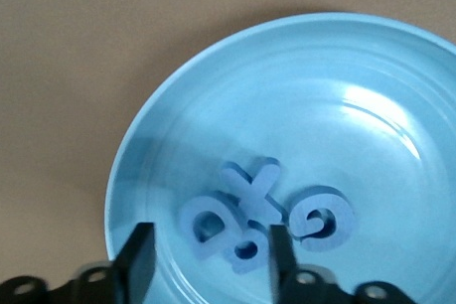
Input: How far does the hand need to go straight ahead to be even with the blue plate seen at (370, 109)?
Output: 2.2 centimetres.
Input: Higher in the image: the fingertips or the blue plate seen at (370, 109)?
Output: The blue plate seen at (370, 109).
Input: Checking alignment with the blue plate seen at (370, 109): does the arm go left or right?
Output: Right.
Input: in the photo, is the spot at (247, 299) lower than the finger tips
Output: Yes.
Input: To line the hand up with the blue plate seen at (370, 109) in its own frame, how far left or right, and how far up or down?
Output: 7.3 centimetres right / 6.0 centimetres up.
